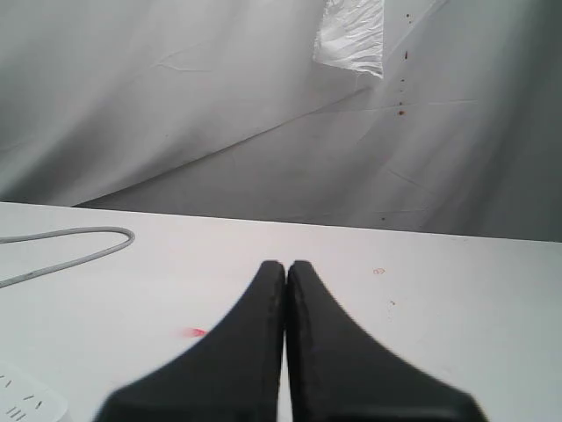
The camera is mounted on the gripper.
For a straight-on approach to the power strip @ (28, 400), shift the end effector 194 mm to the left and 194 mm down.
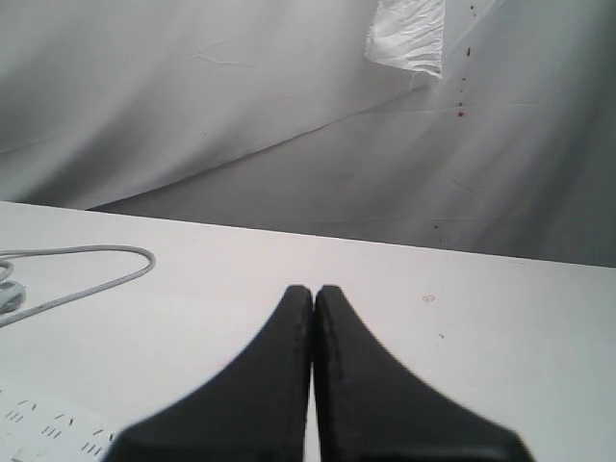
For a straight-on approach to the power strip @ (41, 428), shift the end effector 217 mm to the left and 231 mm down.
